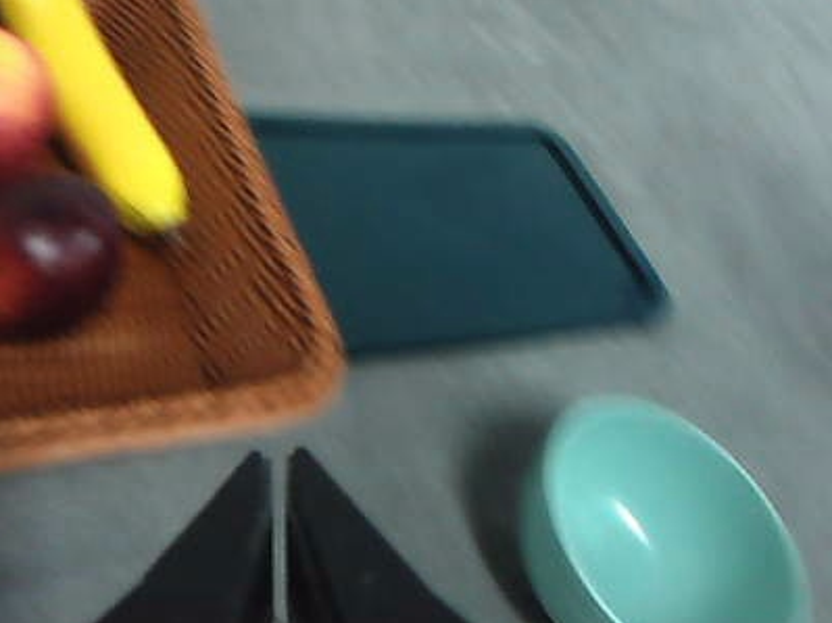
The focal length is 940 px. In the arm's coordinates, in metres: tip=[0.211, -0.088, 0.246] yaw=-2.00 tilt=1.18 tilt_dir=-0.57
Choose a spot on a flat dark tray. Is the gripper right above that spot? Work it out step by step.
Flat dark tray: at (453, 230)
Spot straight below the gripper: below the image
Gap right in the image ≈ 0.175 m
Gap up in the image ≈ 0.323 m
Image right, in the arm's axes = (cos(yaw), sin(yaw)) = (cos(-2.00), sin(-2.00)) = (-0.416, -0.909)
Image up, in the arm's axes = (-sin(yaw), cos(yaw)) = (0.909, -0.416)
Move = gap right * image right + gap up * image up = 0.175 * (-0.416, -0.909) + 0.323 * (0.909, -0.416) = (0.221, -0.293) m
Goal = tip + move = (0.211, -0.088) + (0.221, -0.293) = (0.432, -0.381) m
Length of the move = sqrt(0.221^2 + (-0.293)^2) = 0.367 m
Lined up (within 0.02 m)? 0.367 >= 0.02, so no
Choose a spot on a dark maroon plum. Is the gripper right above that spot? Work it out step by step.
Dark maroon plum: at (38, 253)
Spot straight below the gripper: below the image
Gap right in the image ≈ -0.040 m
Gap up in the image ≈ 0.173 m
Image right, in the arm's axes = (cos(yaw), sin(yaw)) = (cos(-2.00), sin(-2.00)) = (-0.416, -0.909)
Image up, in the arm's axes = (-sin(yaw), cos(yaw)) = (0.909, -0.416)
Move = gap right * image right + gap up * image up = -0.040 * (-0.416, -0.909) + 0.173 * (0.909, -0.416) = (0.174, -0.036) m
Goal = tip + move = (0.211, -0.088) + (0.174, -0.036) = (0.385, -0.124) m
Length of the move = sqrt(0.174^2 + (-0.036)^2) = 0.178 m
Lined up (within 0.02 m)? 0.178 >= 0.02, so no
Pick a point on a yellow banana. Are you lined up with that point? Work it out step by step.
Yellow banana: at (67, 53)
Spot straight below the gripper: below the image
Gap right in the image ≈ -0.050 m
Gap up in the image ≈ 0.298 m
Image right, in the arm's axes = (cos(yaw), sin(yaw)) = (cos(-2.00), sin(-2.00)) = (-0.416, -0.909)
Image up, in the arm's axes = (-sin(yaw), cos(yaw)) = (0.909, -0.416)
Move = gap right * image right + gap up * image up = -0.050 * (-0.416, -0.909) + 0.298 * (0.909, -0.416) = (0.292, -0.079) m
Goal = tip + move = (0.211, -0.088) + (0.292, -0.079) = (0.503, -0.167) m
Length of the move = sqrt(0.292^2 + (-0.079)^2) = 0.302 m
Lined up (within 0.02 m)? 0.302 >= 0.02, so no
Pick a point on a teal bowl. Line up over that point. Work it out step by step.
Teal bowl: at (666, 542)
Spot straight below the gripper: below the image
Gap right in the image ≈ 0.259 m
Gap up in the image ≈ 0.149 m
Image right, in the arm's axes = (cos(yaw), sin(yaw)) = (cos(-2.00), sin(-2.00)) = (-0.416, -0.909)
Image up, in the arm's axes = (-sin(yaw), cos(yaw)) = (0.909, -0.416)
Move = gap right * image right + gap up * image up = 0.259 * (-0.416, -0.909) + 0.149 * (0.909, -0.416) = (0.028, -0.297) m
Goal = tip + move = (0.211, -0.088) + (0.028, -0.297) = (0.239, -0.385) m
Length of the move = sqrt(0.028^2 + (-0.297)^2) = 0.298 m
Lined up to begin with (within 0.02 m)? 0.298 >= 0.02, so no
